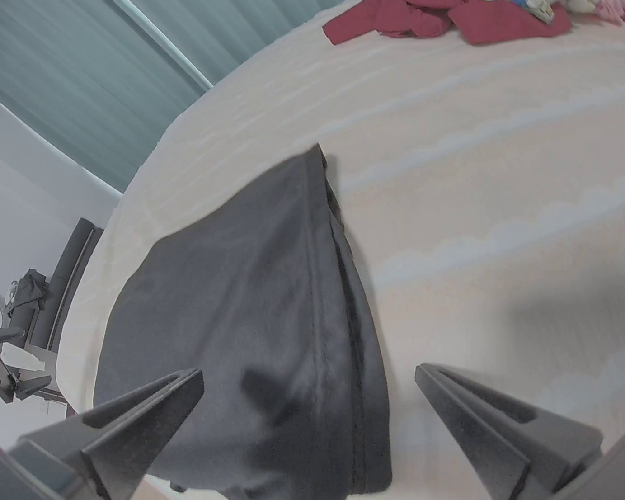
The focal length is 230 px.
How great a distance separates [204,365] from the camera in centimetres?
11.7

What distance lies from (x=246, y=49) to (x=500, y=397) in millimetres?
1716

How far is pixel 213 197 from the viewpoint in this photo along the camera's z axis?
0.882 ft

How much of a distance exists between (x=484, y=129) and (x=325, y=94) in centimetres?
19.6

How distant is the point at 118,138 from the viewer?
1.469m

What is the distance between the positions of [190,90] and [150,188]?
4.130ft

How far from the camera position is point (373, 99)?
0.654ft

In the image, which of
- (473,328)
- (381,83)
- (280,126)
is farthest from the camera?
(280,126)

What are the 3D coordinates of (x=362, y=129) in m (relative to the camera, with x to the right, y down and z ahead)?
(0.043, -0.102, 0.185)

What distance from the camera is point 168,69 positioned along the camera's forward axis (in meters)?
1.134

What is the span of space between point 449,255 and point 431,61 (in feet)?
0.714

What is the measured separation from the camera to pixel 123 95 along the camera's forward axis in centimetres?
118.9

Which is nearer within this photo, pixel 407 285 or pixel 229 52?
pixel 407 285

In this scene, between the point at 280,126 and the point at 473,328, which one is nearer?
the point at 473,328

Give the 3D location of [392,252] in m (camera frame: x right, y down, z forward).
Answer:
(0.043, 0.001, 0.123)

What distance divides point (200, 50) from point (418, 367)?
1772 mm

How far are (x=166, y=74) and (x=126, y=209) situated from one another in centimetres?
122.3

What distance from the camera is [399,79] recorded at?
0.642 feet

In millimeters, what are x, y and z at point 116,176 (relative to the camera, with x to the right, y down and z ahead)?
(-1890, -725, 1776)

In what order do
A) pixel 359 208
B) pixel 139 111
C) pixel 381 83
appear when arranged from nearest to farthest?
pixel 359 208
pixel 381 83
pixel 139 111

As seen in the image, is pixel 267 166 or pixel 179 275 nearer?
pixel 179 275

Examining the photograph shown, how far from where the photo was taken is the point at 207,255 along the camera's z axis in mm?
163

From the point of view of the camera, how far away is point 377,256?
126mm
